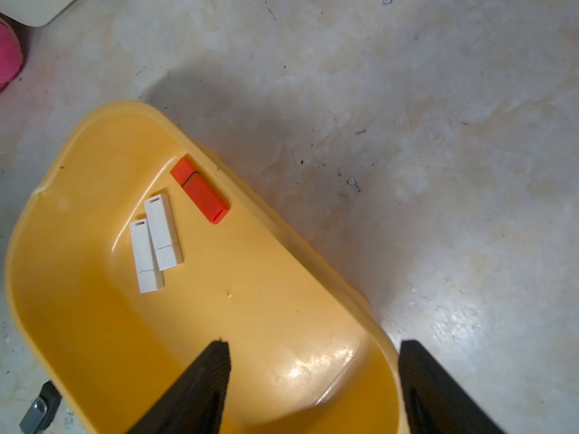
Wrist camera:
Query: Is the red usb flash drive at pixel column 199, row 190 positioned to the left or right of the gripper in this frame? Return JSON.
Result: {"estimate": "left"}
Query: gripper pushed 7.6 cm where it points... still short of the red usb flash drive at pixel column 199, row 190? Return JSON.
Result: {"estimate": true}
